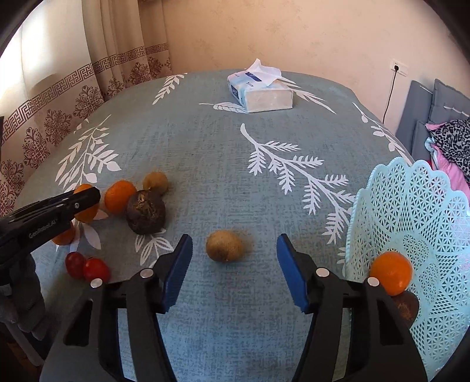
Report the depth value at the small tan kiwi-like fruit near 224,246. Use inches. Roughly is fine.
5
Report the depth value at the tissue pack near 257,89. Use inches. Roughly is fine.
10
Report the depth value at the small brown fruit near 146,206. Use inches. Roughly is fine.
6
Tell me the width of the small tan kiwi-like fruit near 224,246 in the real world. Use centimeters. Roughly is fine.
3
